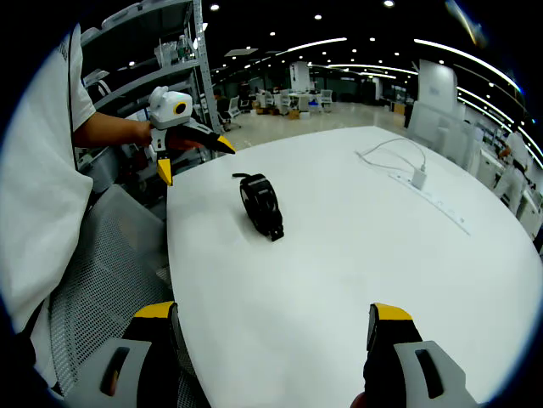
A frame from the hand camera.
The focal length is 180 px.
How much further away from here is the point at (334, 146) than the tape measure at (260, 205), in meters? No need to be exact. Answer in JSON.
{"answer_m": 0.32}
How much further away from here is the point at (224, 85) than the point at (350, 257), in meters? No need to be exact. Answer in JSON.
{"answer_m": 4.01}
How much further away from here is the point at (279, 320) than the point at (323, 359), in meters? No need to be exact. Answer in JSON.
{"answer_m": 0.04}
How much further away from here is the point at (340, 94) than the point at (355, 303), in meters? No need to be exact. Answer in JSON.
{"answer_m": 4.14}
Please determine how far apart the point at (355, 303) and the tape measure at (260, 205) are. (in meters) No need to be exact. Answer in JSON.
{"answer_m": 0.20}
